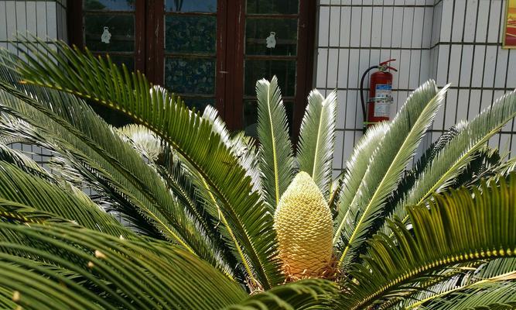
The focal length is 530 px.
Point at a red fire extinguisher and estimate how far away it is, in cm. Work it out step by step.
Location: (377, 94)
Opposite edges: (364, 129), (384, 61)
Size in pixels = √((384 - 364)² + (129 - 61)²) = 71 px
Actual size ≈ 43.1 cm
Depth = focal length × actual size / size in pixels = 530 × 43.1 / 71 = 321.7 cm
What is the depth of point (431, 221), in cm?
153.7
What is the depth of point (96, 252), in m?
1.273
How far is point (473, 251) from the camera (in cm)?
151.9
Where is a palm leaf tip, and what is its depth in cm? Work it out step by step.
Location: (273, 141)
Opposite edges: (270, 80), (276, 204)
Size in pixels = √((276 - 270)² + (204 - 80)²) = 124 px
Actual size ≈ 59.9 cm
Depth = focal length × actual size / size in pixels = 530 × 59.9 / 124 = 256.0 cm
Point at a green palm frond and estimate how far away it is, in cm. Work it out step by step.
Location: (173, 132)
Opposite edges: (27, 42), (280, 274)
Size in pixels = √((280 - 27)² + (274 - 42)²) = 343 px
Actual size ≈ 118.0 cm
Depth = focal length × actual size / size in pixels = 530 × 118.0 / 343 = 182.3 cm
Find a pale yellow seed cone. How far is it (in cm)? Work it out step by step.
Location: (304, 229)
Opposite edges: (300, 172), (307, 277)
Size in pixels = √((307 - 300)² + (277 - 172)²) = 105 px
Actual size ≈ 39.5 cm
Depth = focal length × actual size / size in pixels = 530 × 39.5 / 105 = 199.4 cm
